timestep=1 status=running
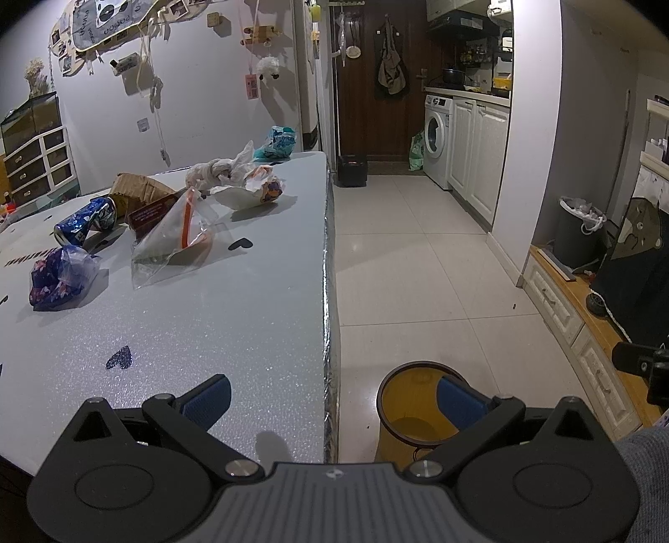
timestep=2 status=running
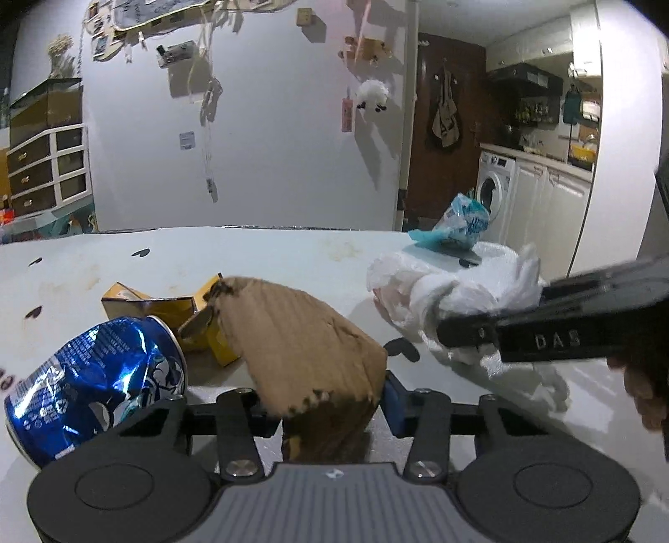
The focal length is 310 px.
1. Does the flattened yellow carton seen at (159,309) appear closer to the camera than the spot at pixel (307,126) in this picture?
Yes
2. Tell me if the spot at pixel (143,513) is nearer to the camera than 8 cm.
Yes
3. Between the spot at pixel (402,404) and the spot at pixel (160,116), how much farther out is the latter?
67.3 cm.
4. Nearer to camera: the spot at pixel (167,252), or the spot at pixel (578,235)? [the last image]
I'd say the spot at pixel (167,252).
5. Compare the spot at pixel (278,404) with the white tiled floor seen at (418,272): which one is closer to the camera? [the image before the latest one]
Looks like the spot at pixel (278,404).
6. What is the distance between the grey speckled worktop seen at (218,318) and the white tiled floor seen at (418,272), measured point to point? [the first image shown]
Around 146.9 cm, point to point.
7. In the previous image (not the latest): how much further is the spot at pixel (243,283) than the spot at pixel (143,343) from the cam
Estimated 5.3 cm.
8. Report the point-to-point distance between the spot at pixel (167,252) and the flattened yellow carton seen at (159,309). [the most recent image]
roughly 23.2 cm
